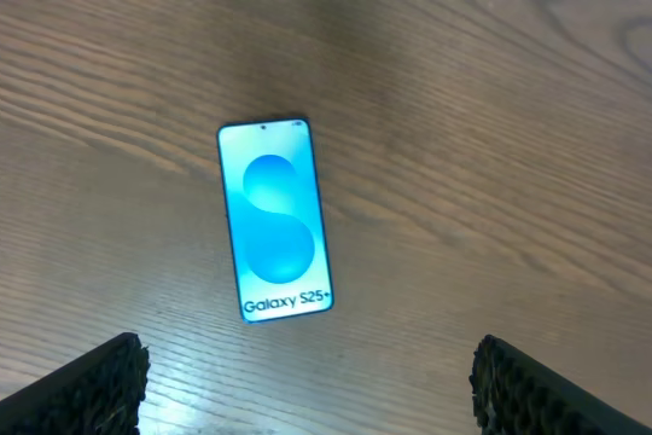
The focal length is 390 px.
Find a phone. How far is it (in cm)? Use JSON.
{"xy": [266, 149], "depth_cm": 31.3}
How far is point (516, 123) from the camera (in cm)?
35.7
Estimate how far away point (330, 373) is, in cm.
32.3
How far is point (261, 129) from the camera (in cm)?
31.3
